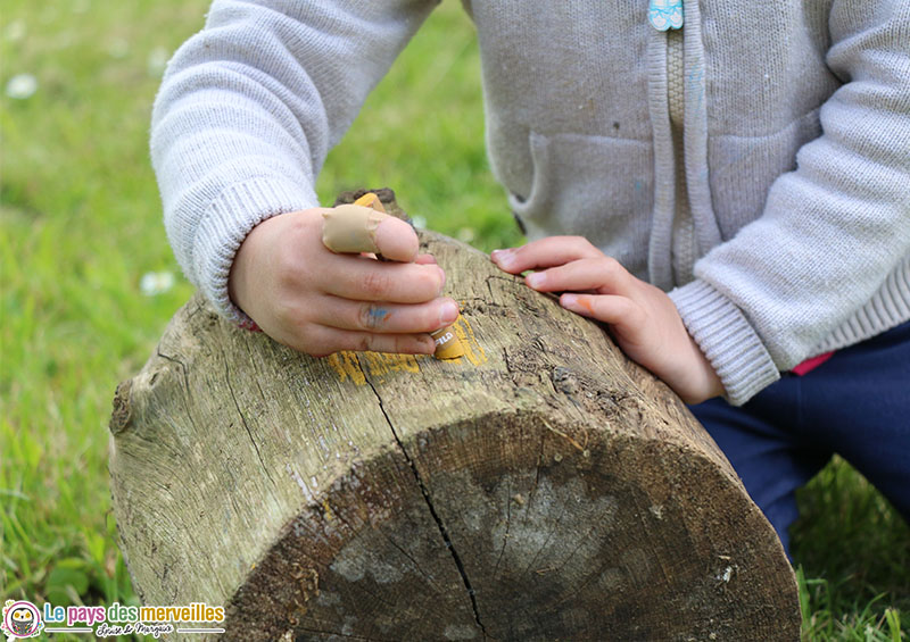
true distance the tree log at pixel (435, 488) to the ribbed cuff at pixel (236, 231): 14.6 cm
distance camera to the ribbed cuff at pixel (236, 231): 61.2 cm
